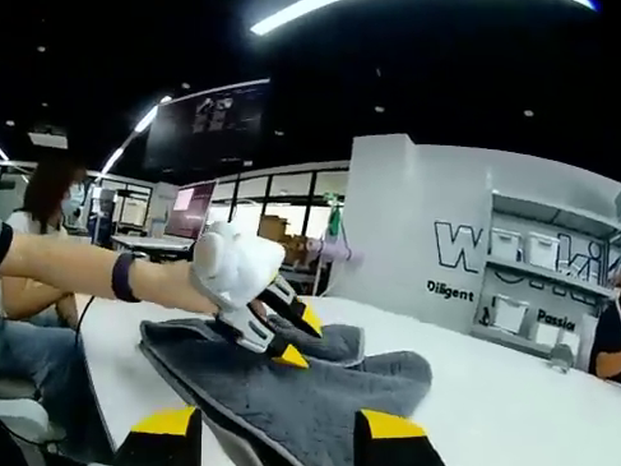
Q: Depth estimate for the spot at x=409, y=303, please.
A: Roughly 2856 mm.
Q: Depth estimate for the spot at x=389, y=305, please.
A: Roughly 2938 mm.
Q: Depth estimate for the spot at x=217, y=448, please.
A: Roughly 152 mm.
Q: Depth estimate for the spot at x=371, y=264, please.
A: Roughly 3113 mm.
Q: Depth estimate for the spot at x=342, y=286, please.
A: Roughly 3207 mm.
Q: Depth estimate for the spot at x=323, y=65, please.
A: Roughly 2391 mm.
